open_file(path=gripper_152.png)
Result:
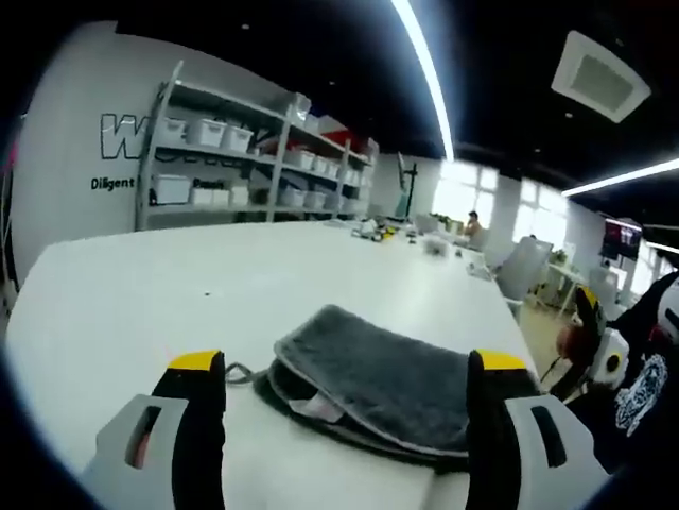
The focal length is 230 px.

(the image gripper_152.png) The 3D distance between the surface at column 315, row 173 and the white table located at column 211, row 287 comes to ten feet.
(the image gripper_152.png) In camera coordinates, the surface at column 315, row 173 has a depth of ten feet.
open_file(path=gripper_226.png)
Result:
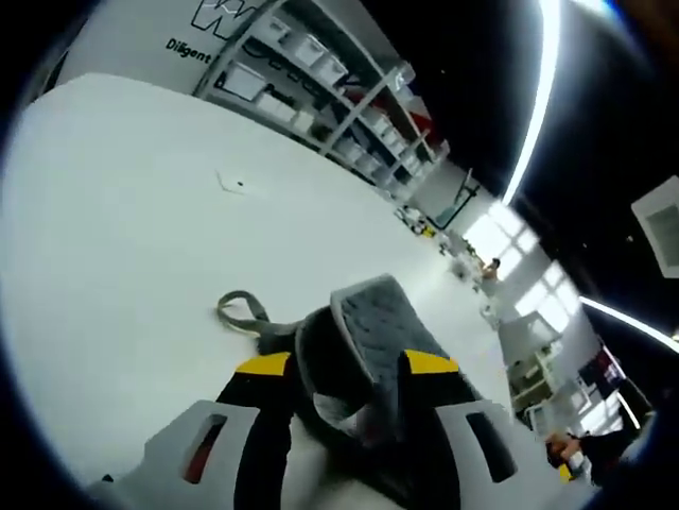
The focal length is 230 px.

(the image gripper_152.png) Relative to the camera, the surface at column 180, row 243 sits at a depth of two feet.
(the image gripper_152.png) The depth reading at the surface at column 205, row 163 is seven feet.
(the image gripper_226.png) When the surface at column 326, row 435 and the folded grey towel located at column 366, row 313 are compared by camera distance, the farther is the folded grey towel located at column 366, row 313.
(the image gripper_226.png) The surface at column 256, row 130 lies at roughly two feet from the camera.
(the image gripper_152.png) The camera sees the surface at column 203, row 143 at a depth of five feet.
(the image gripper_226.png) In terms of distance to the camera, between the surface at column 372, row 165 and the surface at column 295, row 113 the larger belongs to the surface at column 372, row 165.
